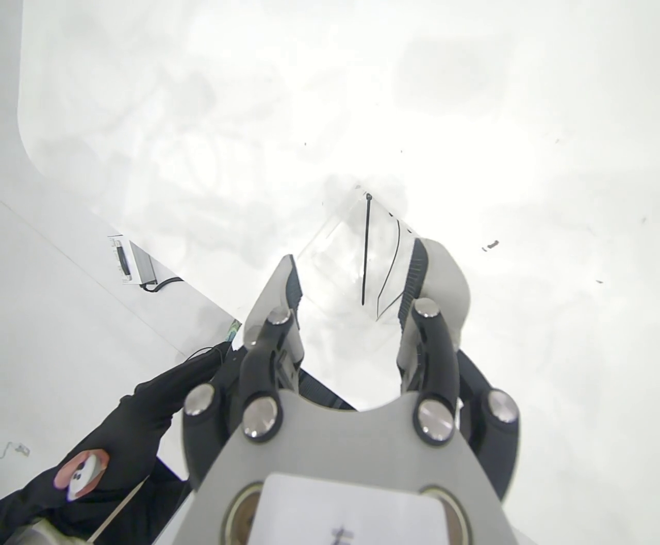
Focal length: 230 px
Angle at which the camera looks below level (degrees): 65°
